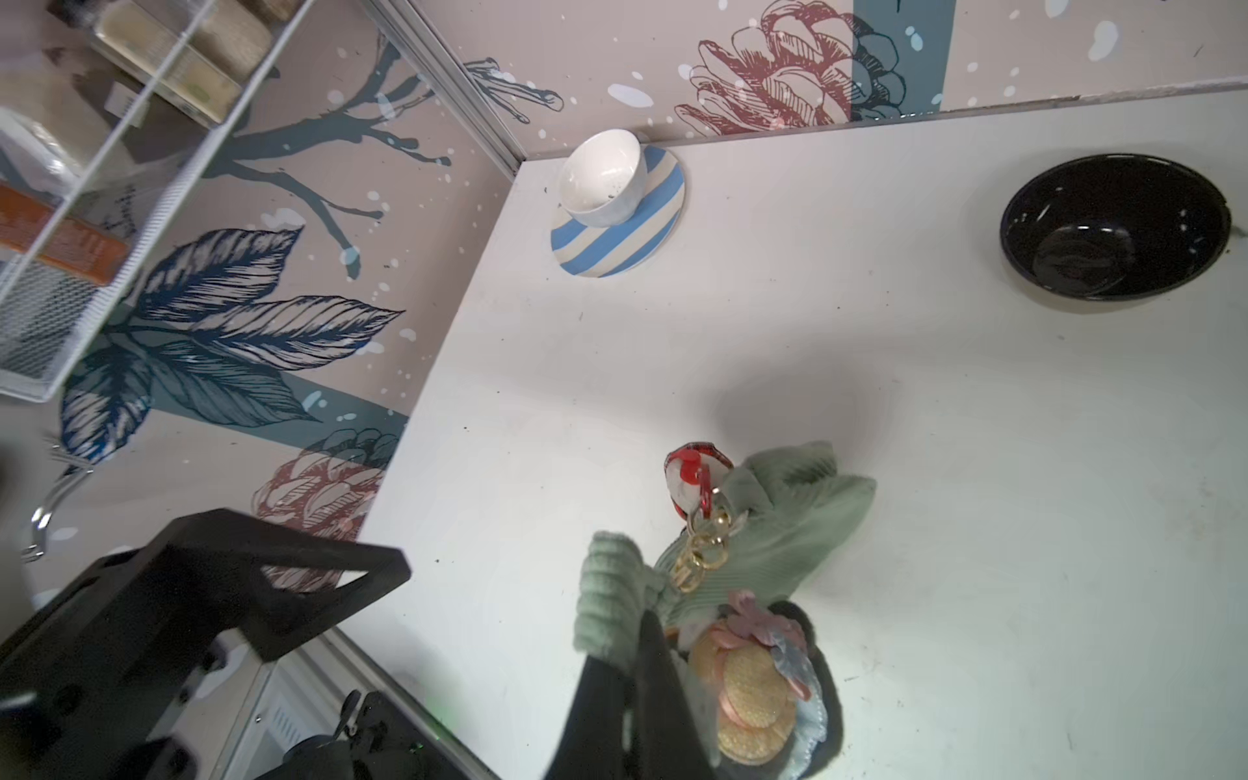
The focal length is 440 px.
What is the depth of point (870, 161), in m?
0.464
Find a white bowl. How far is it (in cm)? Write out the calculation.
Position in the image: (602, 177)
Opposite edges: (602, 132), (602, 227)
Apparent size = 227 − 132 = 95 px
Physical size ≈ 12.0 cm
Distance from the camera = focal length × physical size ÷ apparent size = 440 × 12.0 ÷ 95 = 55.6 cm
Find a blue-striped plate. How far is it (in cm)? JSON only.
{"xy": [641, 235], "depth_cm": 56.0}
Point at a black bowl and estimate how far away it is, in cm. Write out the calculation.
Position in the image: (1113, 225)
Opposite edges: (1116, 153), (1116, 301)
Apparent size = 301 − 153 = 148 px
Physical size ≈ 10.1 cm
Distance from the camera = focal length × physical size ÷ apparent size = 440 × 10.1 ÷ 148 = 30.0 cm
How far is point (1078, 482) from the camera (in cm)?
31.0
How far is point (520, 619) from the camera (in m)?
0.461
